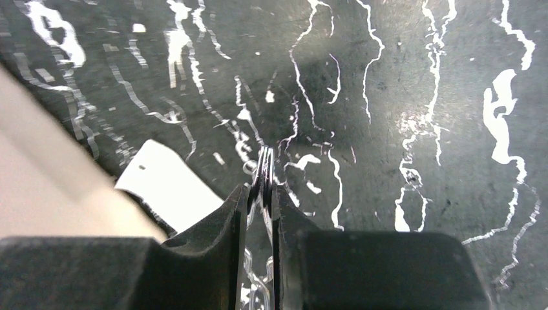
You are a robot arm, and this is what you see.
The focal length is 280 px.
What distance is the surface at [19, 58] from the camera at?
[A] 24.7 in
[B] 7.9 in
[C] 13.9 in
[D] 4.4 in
B

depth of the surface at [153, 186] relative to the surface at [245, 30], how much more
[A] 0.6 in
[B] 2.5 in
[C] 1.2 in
B

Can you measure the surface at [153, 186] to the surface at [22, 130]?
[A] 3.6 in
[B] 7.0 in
A

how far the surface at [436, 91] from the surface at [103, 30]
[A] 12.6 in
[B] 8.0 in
B

